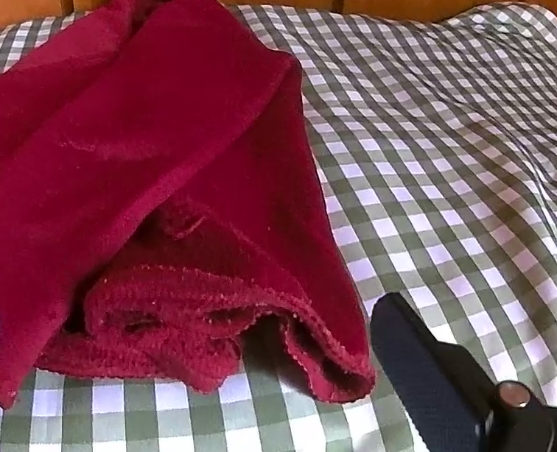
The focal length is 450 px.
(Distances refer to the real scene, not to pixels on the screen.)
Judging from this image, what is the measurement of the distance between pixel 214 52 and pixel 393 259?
0.247m

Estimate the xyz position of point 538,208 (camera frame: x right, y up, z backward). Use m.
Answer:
(0.206, 0.007, -0.316)

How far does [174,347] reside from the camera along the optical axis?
0.666 ft

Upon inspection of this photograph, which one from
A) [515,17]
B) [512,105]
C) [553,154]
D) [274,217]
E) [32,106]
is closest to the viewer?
[274,217]

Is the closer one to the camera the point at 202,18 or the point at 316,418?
the point at 316,418

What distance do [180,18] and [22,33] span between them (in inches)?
9.04

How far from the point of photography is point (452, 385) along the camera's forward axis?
0.085m

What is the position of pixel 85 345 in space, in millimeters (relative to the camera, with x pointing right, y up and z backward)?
(-88, -58, -197)

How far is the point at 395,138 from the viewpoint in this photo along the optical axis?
1.264 ft

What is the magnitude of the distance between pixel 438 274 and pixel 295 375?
4.63 inches

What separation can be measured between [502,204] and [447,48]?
33.6 cm

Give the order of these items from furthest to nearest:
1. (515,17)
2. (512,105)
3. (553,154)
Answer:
(515,17), (512,105), (553,154)

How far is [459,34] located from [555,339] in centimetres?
50.8

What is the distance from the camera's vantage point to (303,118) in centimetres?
37.1

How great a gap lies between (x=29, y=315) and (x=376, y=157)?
279mm

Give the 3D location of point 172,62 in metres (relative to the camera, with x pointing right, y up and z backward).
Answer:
(-0.089, 0.141, -0.371)

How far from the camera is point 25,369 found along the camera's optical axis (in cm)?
17.8

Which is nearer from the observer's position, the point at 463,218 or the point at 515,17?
the point at 463,218

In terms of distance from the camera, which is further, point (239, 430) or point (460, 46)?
point (460, 46)

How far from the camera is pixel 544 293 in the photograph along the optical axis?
26.4cm

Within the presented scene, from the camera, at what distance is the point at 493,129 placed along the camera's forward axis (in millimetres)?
415

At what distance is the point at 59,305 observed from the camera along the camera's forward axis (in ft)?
0.620

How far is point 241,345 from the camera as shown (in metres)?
0.231
